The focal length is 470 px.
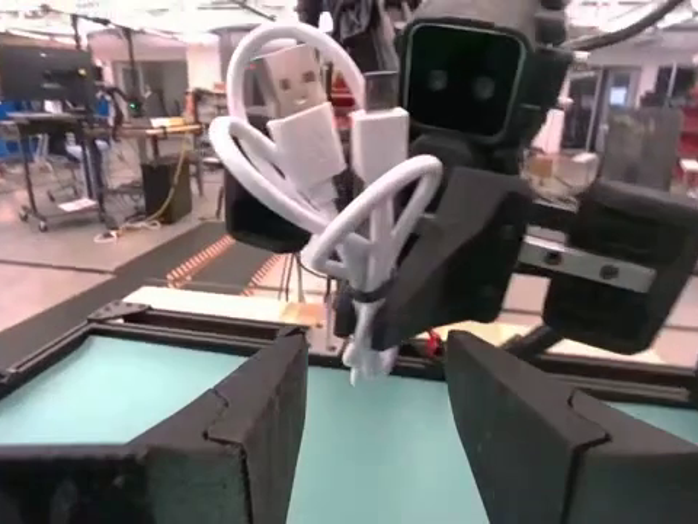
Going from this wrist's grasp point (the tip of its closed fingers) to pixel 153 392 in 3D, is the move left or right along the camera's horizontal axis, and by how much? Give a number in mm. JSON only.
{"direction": "left", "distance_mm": 220}

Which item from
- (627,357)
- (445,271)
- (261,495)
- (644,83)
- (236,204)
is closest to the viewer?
(261,495)

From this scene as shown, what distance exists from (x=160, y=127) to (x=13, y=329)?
2.822 meters

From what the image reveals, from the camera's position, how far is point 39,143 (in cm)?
424.5

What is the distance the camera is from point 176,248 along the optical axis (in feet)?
11.691

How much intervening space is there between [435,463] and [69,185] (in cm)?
502.1

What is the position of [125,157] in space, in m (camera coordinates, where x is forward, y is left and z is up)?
(4.644, 2.240, 1.043)

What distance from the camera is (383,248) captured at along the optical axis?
0.121 metres

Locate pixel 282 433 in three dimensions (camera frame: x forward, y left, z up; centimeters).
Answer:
(7.7, 1.1, -2.8)

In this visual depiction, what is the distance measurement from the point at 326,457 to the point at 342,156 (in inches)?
14.15

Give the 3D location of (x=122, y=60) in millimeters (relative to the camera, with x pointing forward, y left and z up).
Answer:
(4732, 2316, 2061)

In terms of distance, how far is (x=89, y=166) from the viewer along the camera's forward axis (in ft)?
13.638

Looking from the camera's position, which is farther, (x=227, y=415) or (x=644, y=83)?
(x=644, y=83)

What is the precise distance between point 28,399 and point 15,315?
8.106ft

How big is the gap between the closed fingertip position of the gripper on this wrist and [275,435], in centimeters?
4.2

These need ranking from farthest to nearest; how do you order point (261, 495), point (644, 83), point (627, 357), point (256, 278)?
point (644, 83) > point (256, 278) > point (627, 357) > point (261, 495)

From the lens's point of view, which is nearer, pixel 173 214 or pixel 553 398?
pixel 553 398

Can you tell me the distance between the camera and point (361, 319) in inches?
5.04

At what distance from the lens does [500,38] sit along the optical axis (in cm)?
17.2

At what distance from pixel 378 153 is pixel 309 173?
18 millimetres

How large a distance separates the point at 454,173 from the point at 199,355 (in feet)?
1.587

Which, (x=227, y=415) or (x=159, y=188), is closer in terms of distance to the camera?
(x=227, y=415)

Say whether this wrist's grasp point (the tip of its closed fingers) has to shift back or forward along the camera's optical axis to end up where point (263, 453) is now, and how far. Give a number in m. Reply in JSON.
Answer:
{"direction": "back", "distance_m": 0.044}

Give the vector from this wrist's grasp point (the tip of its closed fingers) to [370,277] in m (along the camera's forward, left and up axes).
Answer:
(0.014, 0.002, 0.016)

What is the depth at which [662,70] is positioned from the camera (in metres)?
4.141

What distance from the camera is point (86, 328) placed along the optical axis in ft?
2.006

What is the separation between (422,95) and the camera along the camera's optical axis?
0.197 meters
